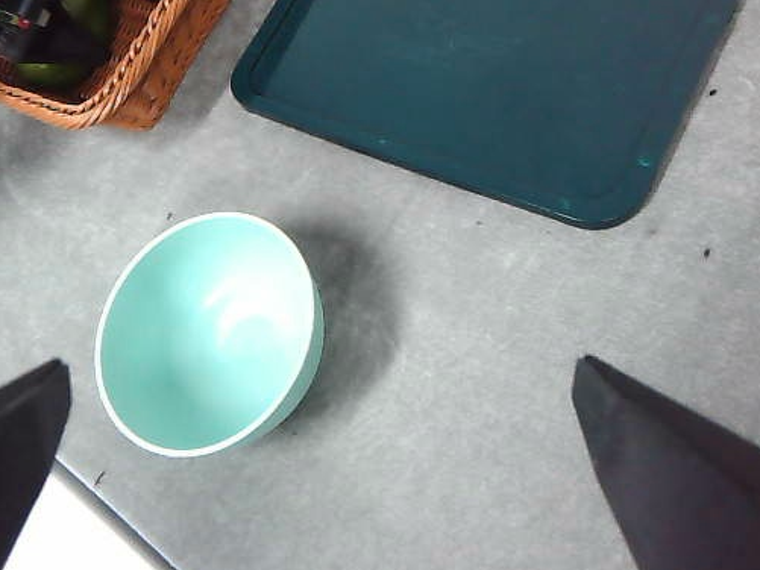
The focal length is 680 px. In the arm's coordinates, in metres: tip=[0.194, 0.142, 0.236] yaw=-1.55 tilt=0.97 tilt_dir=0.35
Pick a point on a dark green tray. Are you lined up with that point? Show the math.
Dark green tray: at (493, 67)
Going straight down, the gripper lands at: (530, 515)
Gap right in the image ≈ 0.016 m (measured parallel to the ground, though from here the point appears left of the landing spot)
Gap up in the image ≈ 0.231 m
Image right, in the arm's axes = (cos(yaw), sin(yaw)) = (cos(-1.55), sin(-1.55)) = (0.021, -1.000)
Image up, in the arm's axes = (-sin(yaw), cos(yaw)) = (1.000, 0.021)
Move = gap right × image right + gap up × image up = 0.016 × (0.021, -1.000) + 0.231 × (1.000, 0.021) = (0.231, -0.011) m
Goal = tip + move = (0.194, 0.142) + (0.231, -0.011) = (0.425, 0.131) m
Distance to move = √(0.231² + (-0.011)²) = 0.231 m
Lined up (within 0.02 m)? 0.231 ≥ 0.02, so no
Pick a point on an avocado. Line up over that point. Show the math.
Avocado: at (52, 76)
Going straight down, the gripper lands at: (530, 515)
Gap right in the image ≈ -0.279 m
Gap up in the image ≈ 0.291 m
Image right, in the arm's axes = (cos(yaw), sin(yaw)) = (cos(-1.55), sin(-1.55)) = (0.021, -1.000)
Image up, in the arm's axes = (-sin(yaw), cos(yaw)) = (1.000, 0.021)
Move = gap right × image right + gap up × image up = -0.279 × (0.021, -1.000) + 0.291 × (1.000, 0.021) = (0.285, 0.285) m
Goal = tip + move = (0.194, 0.142) + (0.285, 0.285) = (0.479, 0.427) m
Distance to move = √(0.285² + 0.285²) = 0.403 m
Lined up before the move (within 0.02 m)? 0.403 ≥ 0.02, so no
